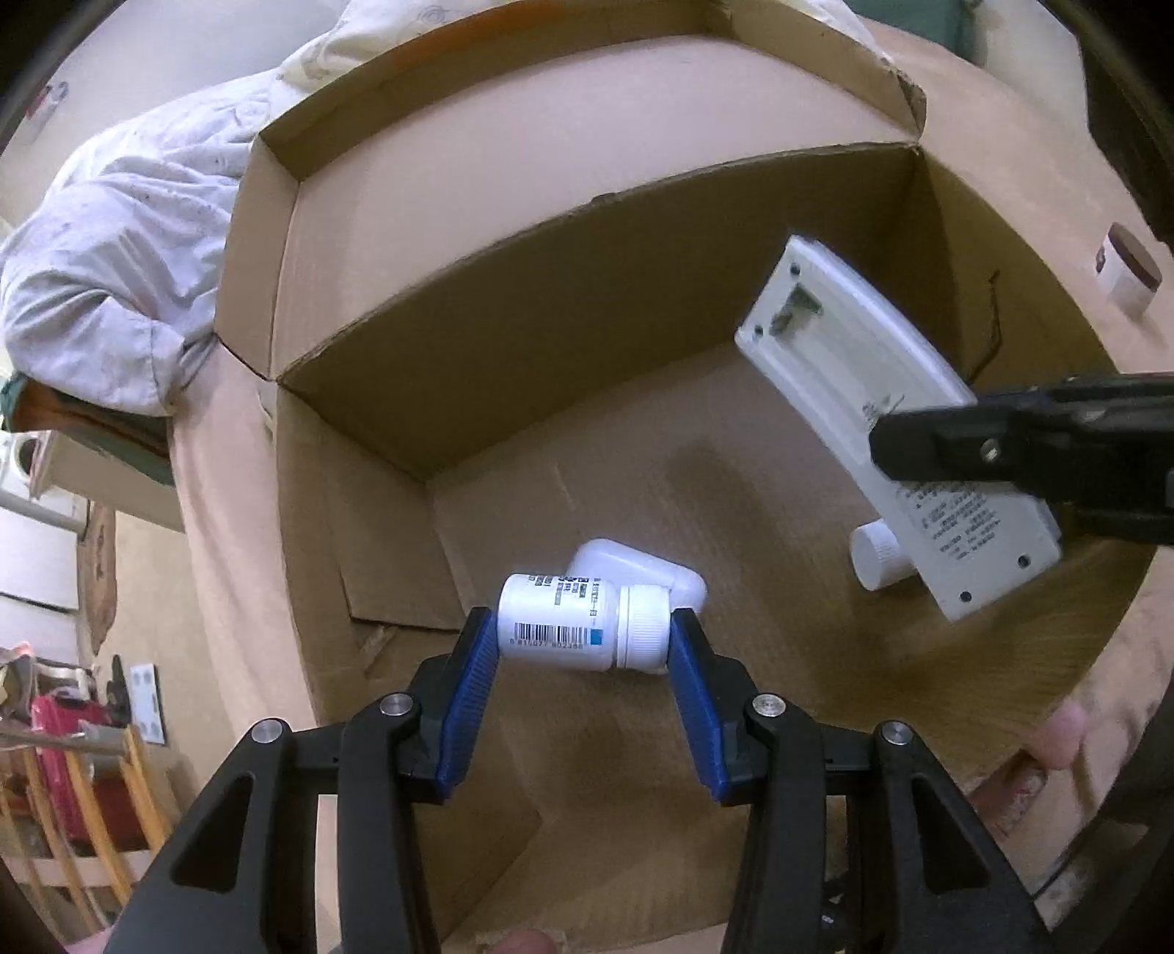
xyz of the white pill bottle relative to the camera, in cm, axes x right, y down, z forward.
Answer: -0.7, 3.1, 11.1
